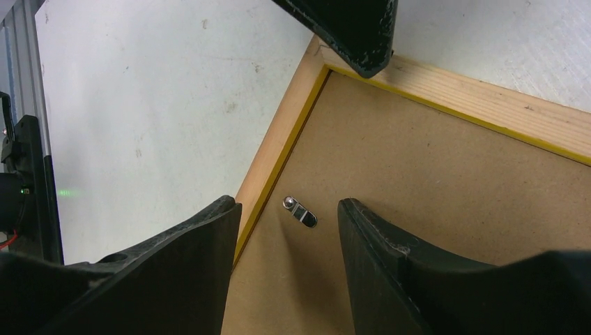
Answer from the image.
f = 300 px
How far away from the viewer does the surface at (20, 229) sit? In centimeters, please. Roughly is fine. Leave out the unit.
32
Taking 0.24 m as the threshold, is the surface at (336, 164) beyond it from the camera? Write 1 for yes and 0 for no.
0
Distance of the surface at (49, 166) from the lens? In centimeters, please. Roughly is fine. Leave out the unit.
33
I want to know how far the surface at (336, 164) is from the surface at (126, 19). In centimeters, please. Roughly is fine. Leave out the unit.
27
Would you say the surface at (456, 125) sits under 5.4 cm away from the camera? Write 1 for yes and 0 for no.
0
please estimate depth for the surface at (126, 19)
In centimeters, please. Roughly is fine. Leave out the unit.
29
